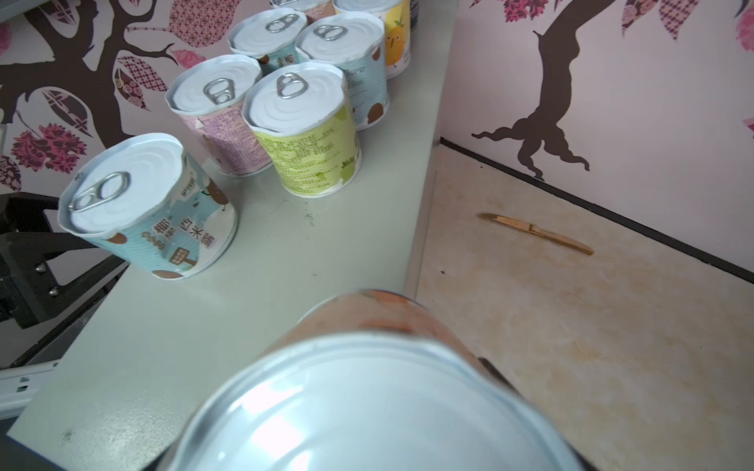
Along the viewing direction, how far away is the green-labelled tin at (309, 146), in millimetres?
174 mm
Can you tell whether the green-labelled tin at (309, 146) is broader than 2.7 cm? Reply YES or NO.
YES
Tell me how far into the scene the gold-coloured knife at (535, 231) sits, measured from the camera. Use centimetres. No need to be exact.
54 cm
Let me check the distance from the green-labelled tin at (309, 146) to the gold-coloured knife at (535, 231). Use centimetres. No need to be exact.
54 cm
